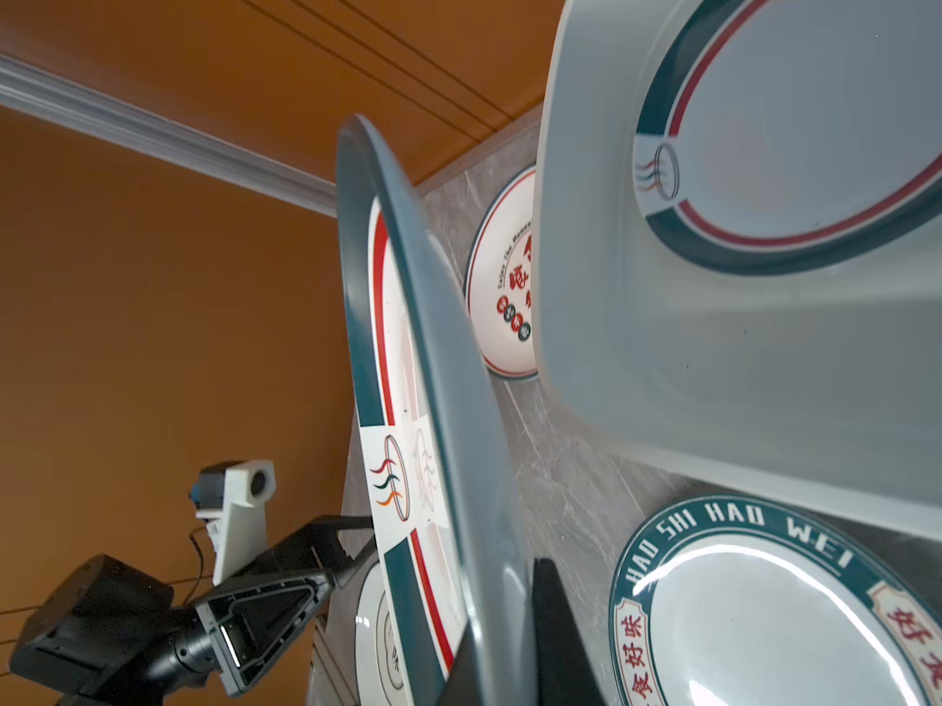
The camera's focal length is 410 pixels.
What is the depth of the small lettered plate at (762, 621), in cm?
21.2
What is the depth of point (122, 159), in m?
0.589
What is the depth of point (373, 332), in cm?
19.8
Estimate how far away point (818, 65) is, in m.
0.219
